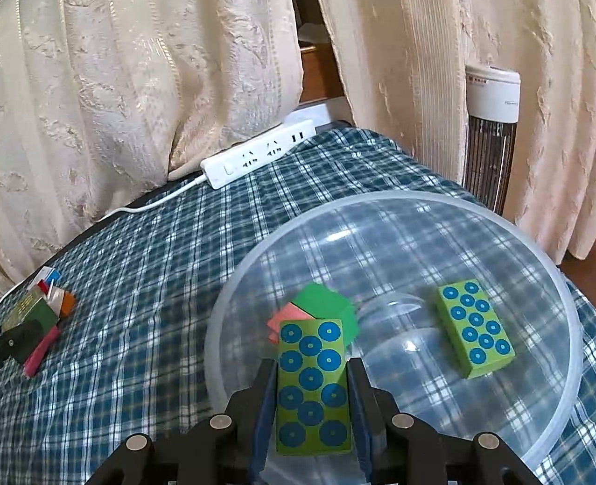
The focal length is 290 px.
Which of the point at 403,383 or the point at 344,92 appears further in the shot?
the point at 344,92

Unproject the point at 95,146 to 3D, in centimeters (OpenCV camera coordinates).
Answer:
(-31.8, -16.7, 35.9)

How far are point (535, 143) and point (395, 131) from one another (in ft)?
1.303

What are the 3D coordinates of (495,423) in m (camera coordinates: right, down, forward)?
(0.104, 0.090, 0.102)

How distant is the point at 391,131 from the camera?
50.5 cm

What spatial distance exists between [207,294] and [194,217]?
15.7 cm

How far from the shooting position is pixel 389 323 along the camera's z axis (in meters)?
0.172

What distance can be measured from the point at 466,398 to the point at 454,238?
0.437 ft

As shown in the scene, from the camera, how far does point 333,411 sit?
91 millimetres

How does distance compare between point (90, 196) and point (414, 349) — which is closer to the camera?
point (414, 349)

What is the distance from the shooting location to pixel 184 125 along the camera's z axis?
1.468 feet

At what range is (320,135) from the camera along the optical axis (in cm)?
43.1

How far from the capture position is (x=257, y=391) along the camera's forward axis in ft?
0.284

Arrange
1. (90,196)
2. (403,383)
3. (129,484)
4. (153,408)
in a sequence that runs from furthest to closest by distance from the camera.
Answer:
1. (90,196)
2. (153,408)
3. (403,383)
4. (129,484)

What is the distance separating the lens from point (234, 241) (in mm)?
286

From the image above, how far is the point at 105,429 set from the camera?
0.501 ft

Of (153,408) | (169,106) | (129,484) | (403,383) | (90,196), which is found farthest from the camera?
(90,196)

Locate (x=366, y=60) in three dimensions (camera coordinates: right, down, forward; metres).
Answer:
(0.115, -0.335, 0.437)

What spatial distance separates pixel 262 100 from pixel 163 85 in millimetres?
168

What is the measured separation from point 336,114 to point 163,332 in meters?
0.486

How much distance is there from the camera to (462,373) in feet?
0.425

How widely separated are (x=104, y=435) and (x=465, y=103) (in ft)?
1.971

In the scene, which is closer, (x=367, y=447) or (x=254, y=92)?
(x=367, y=447)
